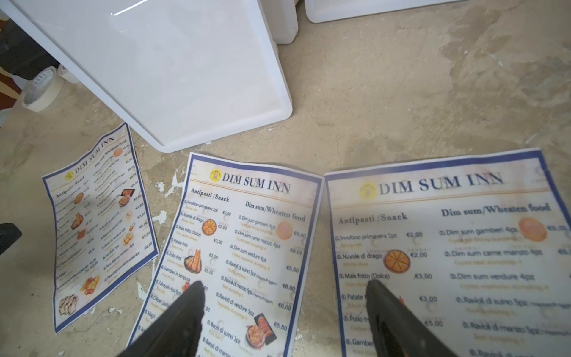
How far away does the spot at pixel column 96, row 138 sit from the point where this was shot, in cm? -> ~30.1 centimetres.
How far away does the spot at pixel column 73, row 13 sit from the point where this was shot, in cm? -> ~13.9 centimetres.
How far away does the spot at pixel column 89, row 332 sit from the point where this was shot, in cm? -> ~19.9 centimetres.
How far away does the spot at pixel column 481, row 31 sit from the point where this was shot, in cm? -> ~17.3 centimetres.
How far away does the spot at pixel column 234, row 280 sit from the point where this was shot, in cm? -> ~16.9 centimetres.
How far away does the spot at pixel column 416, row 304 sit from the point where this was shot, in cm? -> ~12.9 centimetres.
